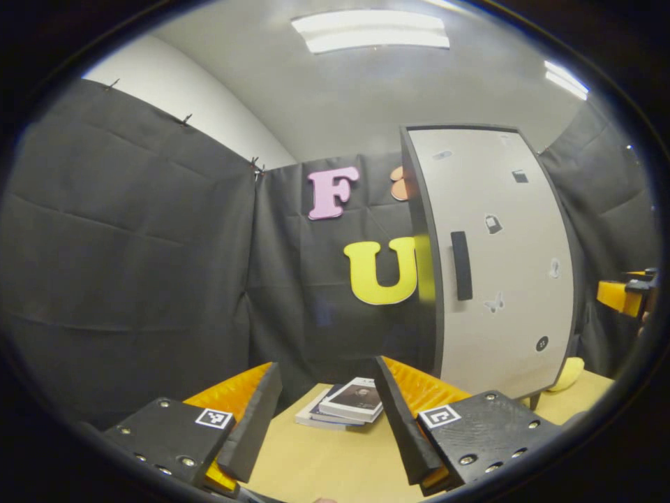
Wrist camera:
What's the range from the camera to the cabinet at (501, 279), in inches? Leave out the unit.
14.9
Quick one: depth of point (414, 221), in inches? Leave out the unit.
26.9
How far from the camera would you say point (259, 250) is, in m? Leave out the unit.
1.147
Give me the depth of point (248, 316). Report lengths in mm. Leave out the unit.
1060
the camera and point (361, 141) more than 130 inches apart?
no
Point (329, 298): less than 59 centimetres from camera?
no
